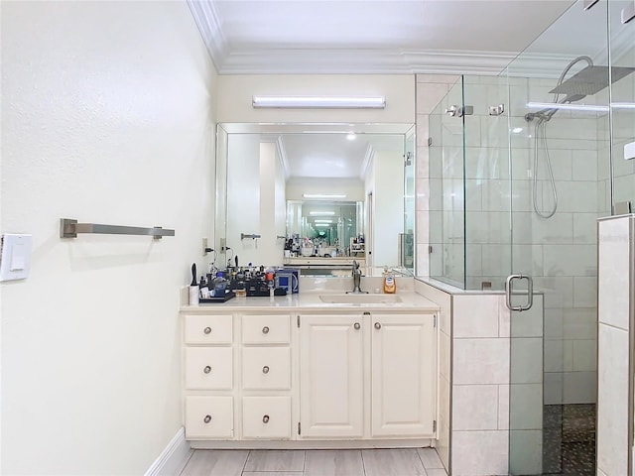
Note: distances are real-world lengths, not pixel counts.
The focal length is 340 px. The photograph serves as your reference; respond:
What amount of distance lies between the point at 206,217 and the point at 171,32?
1124mm

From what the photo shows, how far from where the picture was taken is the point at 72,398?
1.08m

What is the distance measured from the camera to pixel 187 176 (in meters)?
2.00

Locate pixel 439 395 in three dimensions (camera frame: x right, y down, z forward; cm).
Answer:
(70, 90, 195)

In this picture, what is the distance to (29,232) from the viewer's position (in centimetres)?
90

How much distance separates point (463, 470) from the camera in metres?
1.80

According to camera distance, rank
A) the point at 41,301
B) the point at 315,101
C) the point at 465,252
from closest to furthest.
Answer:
the point at 41,301 → the point at 465,252 → the point at 315,101

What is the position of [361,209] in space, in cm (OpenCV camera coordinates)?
(36, -23, 275)

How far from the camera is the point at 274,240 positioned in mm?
2727

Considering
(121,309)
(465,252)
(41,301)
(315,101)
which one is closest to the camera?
(41,301)

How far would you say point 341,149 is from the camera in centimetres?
272

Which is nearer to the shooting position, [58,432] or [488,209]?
[58,432]

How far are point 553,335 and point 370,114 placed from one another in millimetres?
1849

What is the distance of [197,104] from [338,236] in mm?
1381

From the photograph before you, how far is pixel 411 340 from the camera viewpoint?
6.47ft

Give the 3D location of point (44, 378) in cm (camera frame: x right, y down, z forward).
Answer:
(-77, 40, 96)

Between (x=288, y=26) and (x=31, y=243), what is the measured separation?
200 cm

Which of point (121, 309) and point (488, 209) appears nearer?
point (121, 309)

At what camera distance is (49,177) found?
97 centimetres

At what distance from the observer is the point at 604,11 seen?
4.50 feet

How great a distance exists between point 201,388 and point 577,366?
188 cm

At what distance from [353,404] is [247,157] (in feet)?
6.40

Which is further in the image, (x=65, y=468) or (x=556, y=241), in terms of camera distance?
(x=556, y=241)
